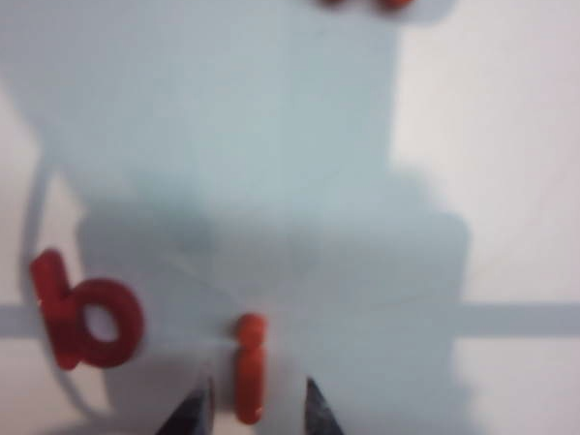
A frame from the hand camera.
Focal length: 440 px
The z-distance from the camera to the red looped letter located at <84, 320> is 117 millimetres.
The depth of the thin orange bar located at <251, 368> exceeds that of the point at <84, 81> by 23 millimetres.
From the lens, the point at <266, 183> is about 106 millimetres away.
The depth of the point at <472, 364> is 125 millimetres.
The camera sees the point at <398, 176> at a depth of 105 millimetres.
The point at <234, 121> appears at a camera distance of 100 millimetres.
The point at <467, 377> sits 127 millimetres from the camera.
